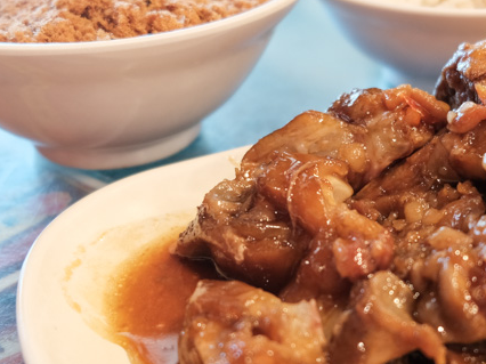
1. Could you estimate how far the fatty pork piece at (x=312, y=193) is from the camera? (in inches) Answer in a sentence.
It's 9.1 inches away.
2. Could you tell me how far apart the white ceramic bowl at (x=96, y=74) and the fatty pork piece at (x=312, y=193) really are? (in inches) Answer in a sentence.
I'd say 3.1 inches.
